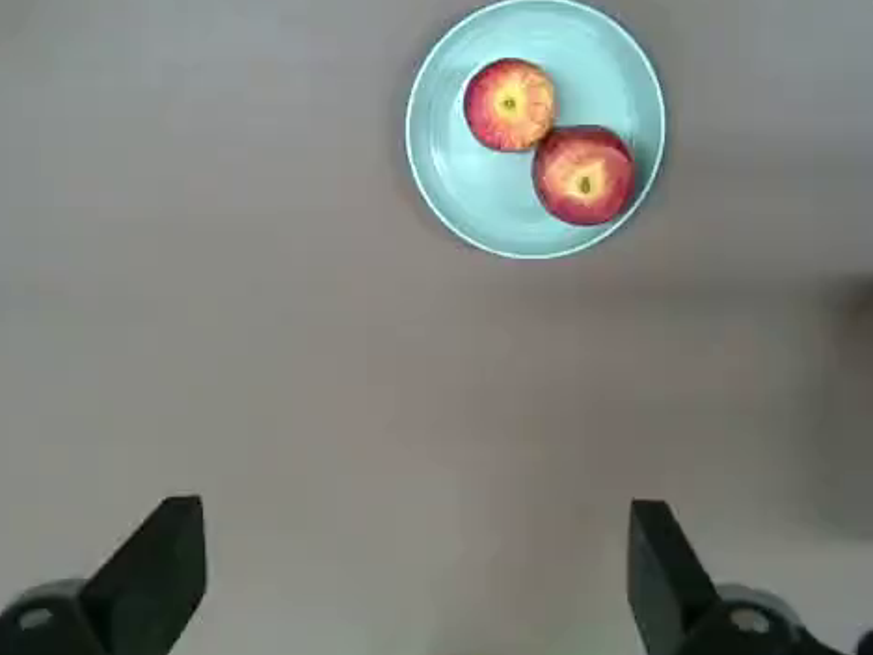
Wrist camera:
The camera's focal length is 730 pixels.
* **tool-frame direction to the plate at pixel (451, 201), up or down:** up
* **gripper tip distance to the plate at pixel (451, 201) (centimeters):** 44.1
